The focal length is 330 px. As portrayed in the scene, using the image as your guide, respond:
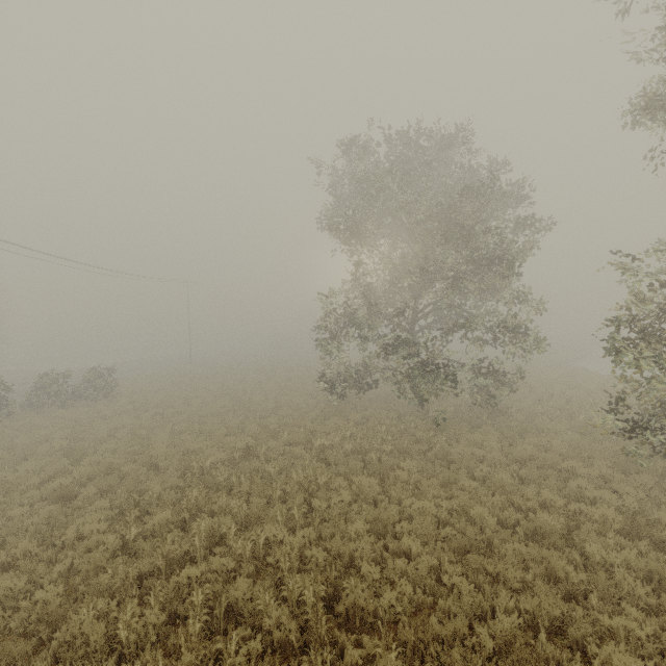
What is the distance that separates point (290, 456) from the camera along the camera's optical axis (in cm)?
1248

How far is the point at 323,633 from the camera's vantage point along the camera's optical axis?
208 inches

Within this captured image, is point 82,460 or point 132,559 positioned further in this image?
point 82,460

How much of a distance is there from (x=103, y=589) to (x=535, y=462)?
12405 mm

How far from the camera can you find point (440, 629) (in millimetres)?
5246

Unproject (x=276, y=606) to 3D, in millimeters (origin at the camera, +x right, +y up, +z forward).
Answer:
(-981, -4726, 5762)

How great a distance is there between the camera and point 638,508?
8336mm

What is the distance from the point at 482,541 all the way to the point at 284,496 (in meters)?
5.36

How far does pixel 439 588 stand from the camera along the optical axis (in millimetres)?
6410

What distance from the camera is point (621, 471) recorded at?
34.7 ft

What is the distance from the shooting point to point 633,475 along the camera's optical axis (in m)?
10.1

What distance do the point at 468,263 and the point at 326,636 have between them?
12.4 meters

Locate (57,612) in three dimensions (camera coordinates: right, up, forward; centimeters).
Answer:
(-491, -498, 594)

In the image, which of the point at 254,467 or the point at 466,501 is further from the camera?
the point at 254,467

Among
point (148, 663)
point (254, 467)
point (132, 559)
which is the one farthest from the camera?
point (254, 467)

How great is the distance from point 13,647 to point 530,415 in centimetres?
1857

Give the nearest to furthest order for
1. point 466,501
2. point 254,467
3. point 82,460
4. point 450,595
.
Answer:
point 450,595 → point 466,501 → point 254,467 → point 82,460

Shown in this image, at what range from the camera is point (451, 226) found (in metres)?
15.0

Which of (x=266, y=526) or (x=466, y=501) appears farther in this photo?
(x=466, y=501)
